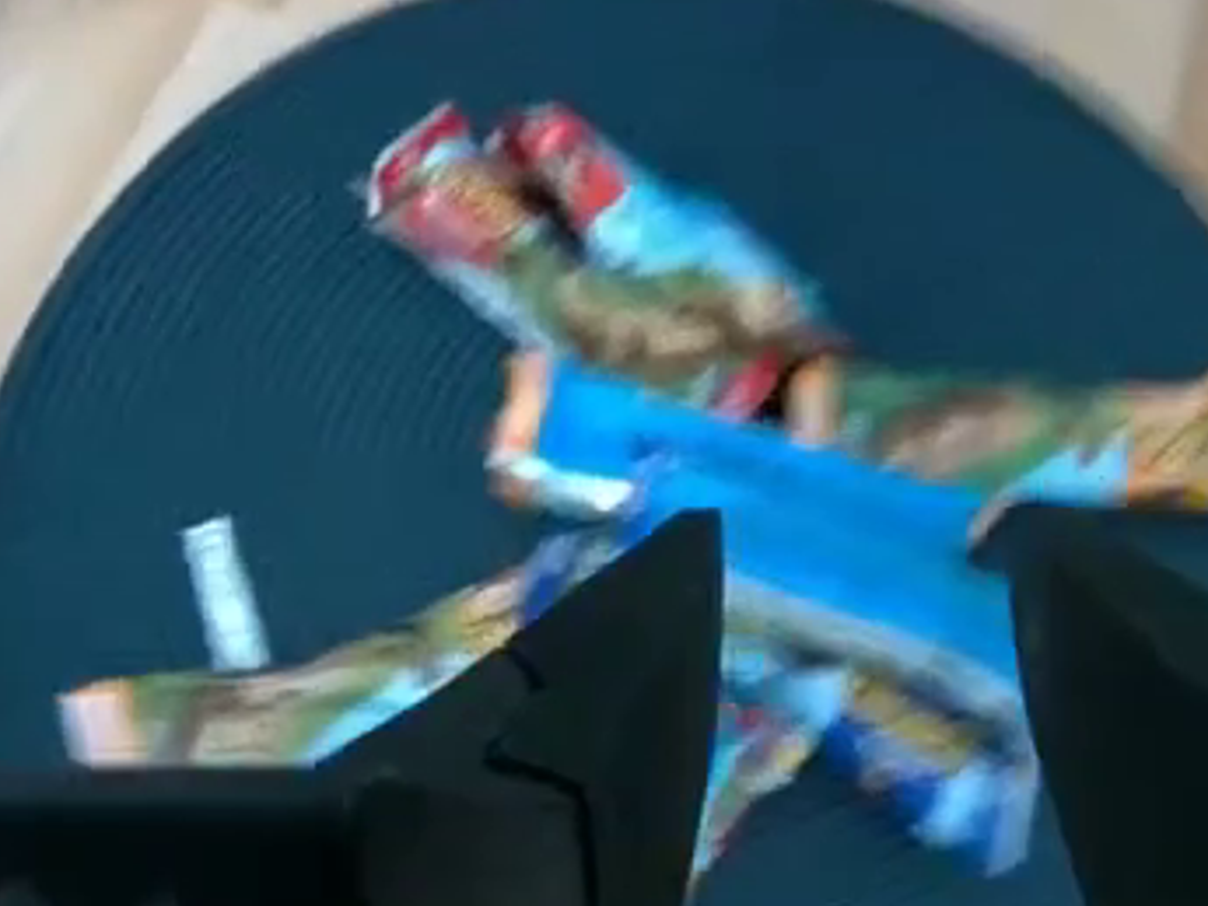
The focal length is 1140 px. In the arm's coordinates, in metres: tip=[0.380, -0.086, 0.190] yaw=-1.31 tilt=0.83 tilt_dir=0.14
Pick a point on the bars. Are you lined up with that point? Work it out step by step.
Bars: pixel (800, 425)
Spot straight below the gripper: (715, 798)
Gap right in the image ≈ 0.020 m
Gap up in the image ≈ 0.094 m
Image right, in the arm's axes = (cos(yaw), sin(yaw)) = (cos(-1.31), sin(-1.31)) = (0.258, -0.966)
Image up, in the arm's axes = (-sin(yaw), cos(yaw)) = (0.966, 0.258)
Move = gap right × image right + gap up × image up = 0.020 × (0.258, -0.966) + 0.094 × (0.966, 0.258) = (0.096, 0.005) m
Goal = tip + move = (0.380, -0.086) + (0.096, 0.005) = (0.476, -0.081) m
Distance to move = √(0.096² + 0.005²) = 0.096 m
Lined up (within 0.02 m)? 0.096 ≥ 0.02, so no
